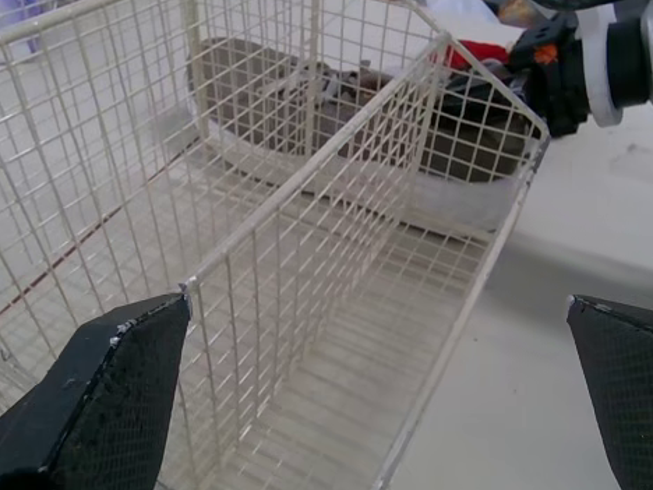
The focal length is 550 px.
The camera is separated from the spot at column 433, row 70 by 27.7cm.
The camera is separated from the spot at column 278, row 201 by 15.7cm.
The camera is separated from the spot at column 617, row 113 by 31.9cm.
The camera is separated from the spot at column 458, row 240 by 36.5cm.
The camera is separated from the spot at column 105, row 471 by 6.4cm.
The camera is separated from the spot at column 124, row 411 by 7.0cm.
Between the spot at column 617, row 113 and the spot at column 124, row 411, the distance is 33.1cm.
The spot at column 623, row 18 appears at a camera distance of 32.9cm.
